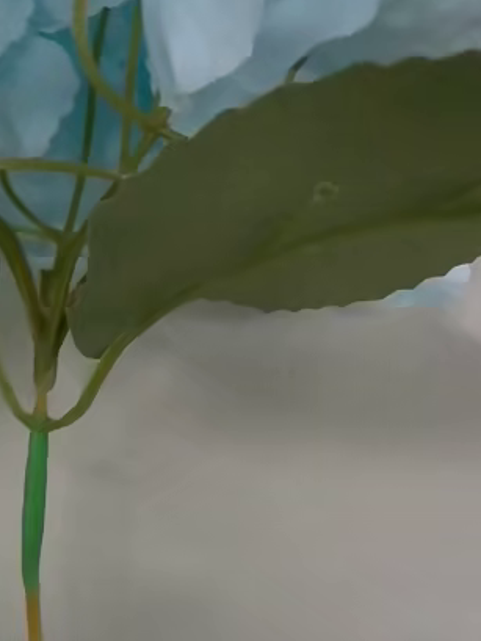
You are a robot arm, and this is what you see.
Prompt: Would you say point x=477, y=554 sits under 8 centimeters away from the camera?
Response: no

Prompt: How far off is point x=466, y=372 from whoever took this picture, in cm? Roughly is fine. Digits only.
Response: 16

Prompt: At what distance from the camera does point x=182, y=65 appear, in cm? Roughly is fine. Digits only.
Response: 7

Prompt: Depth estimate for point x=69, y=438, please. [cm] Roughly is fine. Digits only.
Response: 15

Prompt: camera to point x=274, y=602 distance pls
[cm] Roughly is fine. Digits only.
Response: 15

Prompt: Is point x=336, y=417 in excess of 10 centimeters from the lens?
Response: yes

